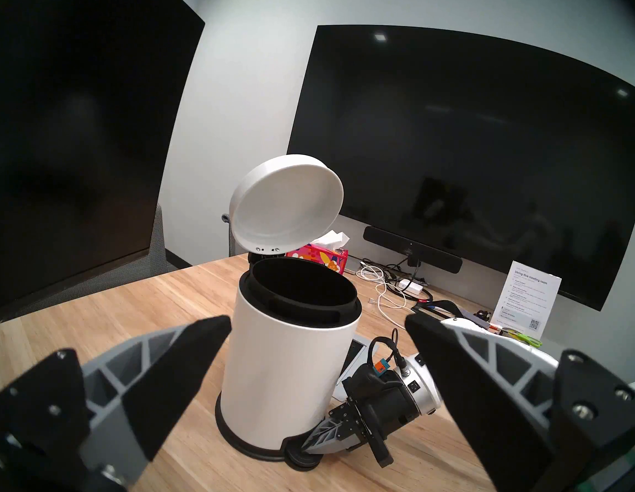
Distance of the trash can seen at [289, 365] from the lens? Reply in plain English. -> Approximately 301 mm.
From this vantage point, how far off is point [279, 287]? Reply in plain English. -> 420 mm.
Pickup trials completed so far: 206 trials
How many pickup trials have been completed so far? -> So far, 206 trials have been completed.
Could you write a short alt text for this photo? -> A white trash can with its lid open stands on a wooden table in front of a large dark screen, framed by gripper fingers.
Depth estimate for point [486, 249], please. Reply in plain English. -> Somewhere near 1071 mm.
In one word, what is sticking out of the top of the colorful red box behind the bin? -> Tissue
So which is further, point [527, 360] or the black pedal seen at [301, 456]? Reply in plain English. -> The black pedal seen at [301, 456] is further away.
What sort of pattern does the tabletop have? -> Light wood grain
